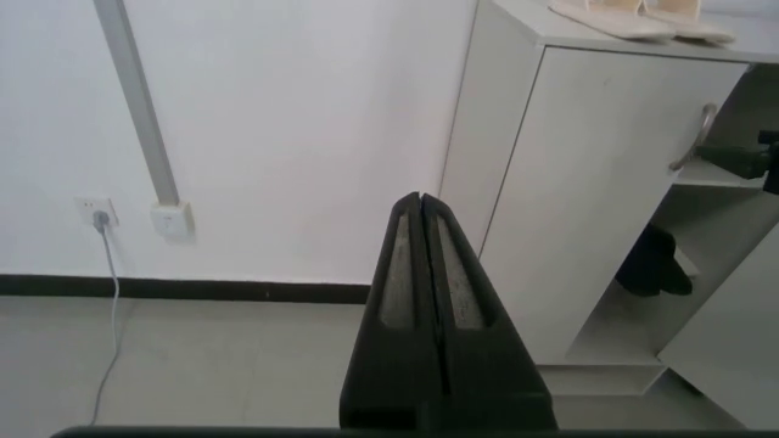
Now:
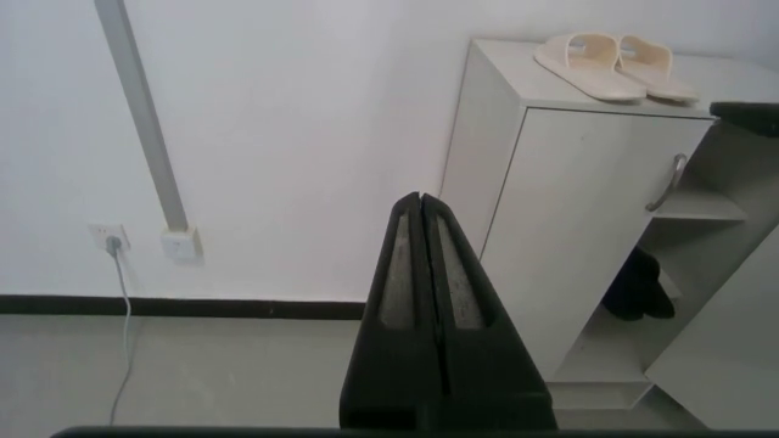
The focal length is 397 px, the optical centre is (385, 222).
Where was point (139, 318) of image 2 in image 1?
[129, 300]
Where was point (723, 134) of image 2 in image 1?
[745, 98]
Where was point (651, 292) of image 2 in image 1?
[668, 268]
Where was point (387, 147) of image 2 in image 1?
[390, 114]
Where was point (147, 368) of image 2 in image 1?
[136, 351]
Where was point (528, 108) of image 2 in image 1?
[547, 47]
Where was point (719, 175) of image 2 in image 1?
[741, 142]
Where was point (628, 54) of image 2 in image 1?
[651, 3]
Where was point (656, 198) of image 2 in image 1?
[681, 156]
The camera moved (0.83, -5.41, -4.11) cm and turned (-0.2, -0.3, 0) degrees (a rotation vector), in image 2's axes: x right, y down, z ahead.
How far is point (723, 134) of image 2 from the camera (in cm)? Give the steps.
Same point in image 1: (745, 98)
Lens distortion: too large to triangulate
Estimated depth ~ 69.3 cm
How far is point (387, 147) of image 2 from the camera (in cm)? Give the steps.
Same point in image 1: (390, 114)
Lens distortion: small
Without the rotation = (390, 114) rotated by (0.2, 0.3, 0) degrees = (392, 113)
Parallax in y = 113 - 147 = -34 px
Pixels from centre = 113 - 222 = -109 px
Depth = (focal length * move down - pixels from centre * move ahead) / parallax = (397 * (-5.41) - (-109) * (-4.11)) / (-34) = (-2147.77 - 447.99) / (-34) = -2595.76 / (-34) = 76.3 cm
